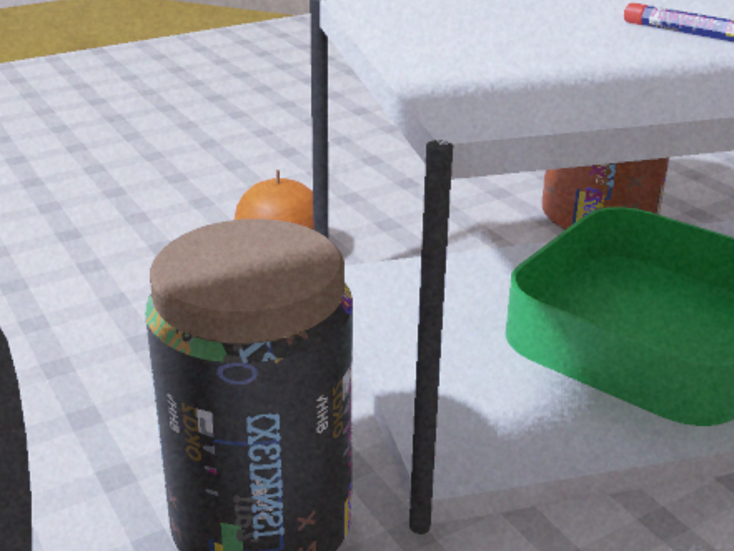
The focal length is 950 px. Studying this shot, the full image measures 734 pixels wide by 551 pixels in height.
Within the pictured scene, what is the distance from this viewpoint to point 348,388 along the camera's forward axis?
0.416 metres

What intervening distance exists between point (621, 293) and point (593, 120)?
0.255 metres

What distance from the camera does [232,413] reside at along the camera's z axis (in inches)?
15.03

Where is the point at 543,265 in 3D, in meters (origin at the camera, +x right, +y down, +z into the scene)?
(0.111, -0.007, 0.606)

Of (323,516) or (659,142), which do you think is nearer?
(659,142)

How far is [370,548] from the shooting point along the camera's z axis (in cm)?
45.9

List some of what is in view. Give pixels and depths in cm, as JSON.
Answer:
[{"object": "jar", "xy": [253, 397], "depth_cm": 37.8}, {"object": "tray", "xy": [659, 307], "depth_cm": 61.2}, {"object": "pencil", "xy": [721, 29], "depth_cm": 48.4}]

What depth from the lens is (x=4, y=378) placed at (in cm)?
33.1

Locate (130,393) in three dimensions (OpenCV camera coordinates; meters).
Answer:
(-0.139, 0.069, 0.556)

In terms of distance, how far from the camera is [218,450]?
0.393 metres

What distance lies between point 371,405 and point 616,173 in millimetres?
272

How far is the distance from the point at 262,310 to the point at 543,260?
283 mm

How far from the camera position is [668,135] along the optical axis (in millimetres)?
394

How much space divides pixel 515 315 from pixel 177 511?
0.233 meters

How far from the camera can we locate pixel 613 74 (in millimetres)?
444

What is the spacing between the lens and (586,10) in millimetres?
538
